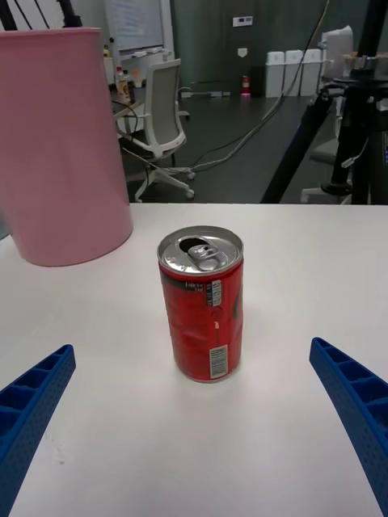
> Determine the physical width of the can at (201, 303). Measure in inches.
Around 2.0 in.
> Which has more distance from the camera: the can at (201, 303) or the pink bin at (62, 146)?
The pink bin.
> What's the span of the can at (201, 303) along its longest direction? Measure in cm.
Around 11.2 cm.
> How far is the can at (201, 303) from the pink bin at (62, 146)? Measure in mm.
Around 216 mm.
